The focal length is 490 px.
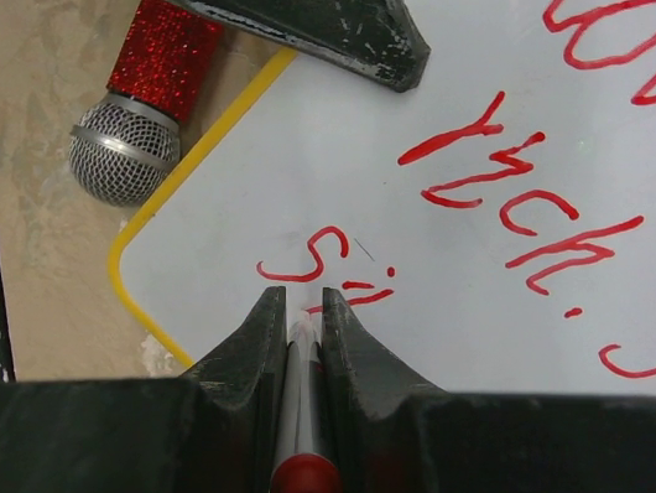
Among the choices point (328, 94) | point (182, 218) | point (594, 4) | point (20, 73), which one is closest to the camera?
point (594, 4)

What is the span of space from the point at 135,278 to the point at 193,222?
4.1 cm

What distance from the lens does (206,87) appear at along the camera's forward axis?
10.11 inches

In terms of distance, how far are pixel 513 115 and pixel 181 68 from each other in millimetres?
155

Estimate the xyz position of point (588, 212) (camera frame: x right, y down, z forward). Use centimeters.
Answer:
(7.6, -1.0, 14.4)

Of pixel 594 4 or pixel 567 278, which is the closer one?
pixel 594 4

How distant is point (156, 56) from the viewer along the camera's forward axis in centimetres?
21.6

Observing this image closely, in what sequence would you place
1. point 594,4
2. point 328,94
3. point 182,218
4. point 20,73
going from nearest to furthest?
point 594,4, point 328,94, point 182,218, point 20,73

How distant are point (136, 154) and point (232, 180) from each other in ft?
0.223

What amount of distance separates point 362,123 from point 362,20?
30mm

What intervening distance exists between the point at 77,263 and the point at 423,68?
0.693 feet

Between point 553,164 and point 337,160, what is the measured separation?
0.210 feet

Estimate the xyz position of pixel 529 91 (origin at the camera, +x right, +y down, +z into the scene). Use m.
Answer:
(0.056, -0.043, 0.135)

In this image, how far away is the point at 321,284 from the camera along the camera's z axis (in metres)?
0.177

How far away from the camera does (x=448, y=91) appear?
0.460ft

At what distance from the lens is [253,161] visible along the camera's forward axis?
16.4 centimetres

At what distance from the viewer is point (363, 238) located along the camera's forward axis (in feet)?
0.542

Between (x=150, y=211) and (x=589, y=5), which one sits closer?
(x=589, y=5)

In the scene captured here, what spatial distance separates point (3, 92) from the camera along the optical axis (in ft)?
0.843

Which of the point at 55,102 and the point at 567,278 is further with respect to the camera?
the point at 55,102

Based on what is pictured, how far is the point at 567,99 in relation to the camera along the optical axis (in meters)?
0.134

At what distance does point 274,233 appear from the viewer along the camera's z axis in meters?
0.173

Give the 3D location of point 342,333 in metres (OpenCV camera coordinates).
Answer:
(0.003, 0.019, 0.109)
